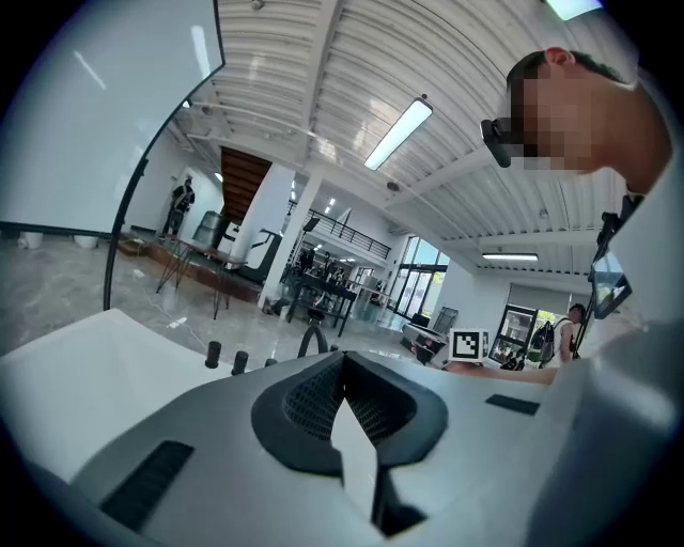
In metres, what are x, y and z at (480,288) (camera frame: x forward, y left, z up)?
(3.859, -4.052, -0.489)

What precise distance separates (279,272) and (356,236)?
10.882 ft

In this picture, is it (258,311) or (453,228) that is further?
(453,228)

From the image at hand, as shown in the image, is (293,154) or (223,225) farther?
(223,225)

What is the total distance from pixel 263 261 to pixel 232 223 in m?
1.279

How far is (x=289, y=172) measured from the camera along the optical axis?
11.817 feet

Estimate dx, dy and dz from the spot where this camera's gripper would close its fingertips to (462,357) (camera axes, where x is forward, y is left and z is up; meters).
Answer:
(0.132, -0.219, -0.108)

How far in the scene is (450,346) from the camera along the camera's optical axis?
26.3 centimetres

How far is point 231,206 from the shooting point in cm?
378.5

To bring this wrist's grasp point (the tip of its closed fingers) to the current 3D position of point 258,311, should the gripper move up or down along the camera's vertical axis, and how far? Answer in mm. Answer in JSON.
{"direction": "down", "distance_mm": 587}

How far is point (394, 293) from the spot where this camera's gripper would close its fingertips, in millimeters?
5255

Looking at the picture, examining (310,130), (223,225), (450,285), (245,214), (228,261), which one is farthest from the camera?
(450,285)

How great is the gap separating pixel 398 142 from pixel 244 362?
216.4 cm

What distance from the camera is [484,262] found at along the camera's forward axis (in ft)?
11.815

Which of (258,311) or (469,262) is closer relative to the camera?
(258,311)

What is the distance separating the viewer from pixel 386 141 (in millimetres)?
1456

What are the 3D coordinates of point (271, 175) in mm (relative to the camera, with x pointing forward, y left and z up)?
(2764, 1393, 1923)

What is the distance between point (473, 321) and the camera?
3783 millimetres

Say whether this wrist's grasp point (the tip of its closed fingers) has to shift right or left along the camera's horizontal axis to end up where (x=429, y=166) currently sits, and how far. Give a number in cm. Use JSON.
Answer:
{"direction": "right", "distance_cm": 121.0}

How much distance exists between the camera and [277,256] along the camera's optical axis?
2689mm

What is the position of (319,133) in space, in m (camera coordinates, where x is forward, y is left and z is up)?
(1.975, 0.351, 2.118)

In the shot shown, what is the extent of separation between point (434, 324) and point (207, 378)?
5748mm

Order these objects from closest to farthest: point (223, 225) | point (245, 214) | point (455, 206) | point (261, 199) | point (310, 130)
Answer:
point (310, 130) → point (455, 206) → point (261, 199) → point (223, 225) → point (245, 214)

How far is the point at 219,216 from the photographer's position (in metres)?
3.132

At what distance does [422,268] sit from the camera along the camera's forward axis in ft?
15.836

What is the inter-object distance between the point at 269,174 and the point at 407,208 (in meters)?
2.938

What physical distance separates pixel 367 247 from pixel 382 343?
3135 mm
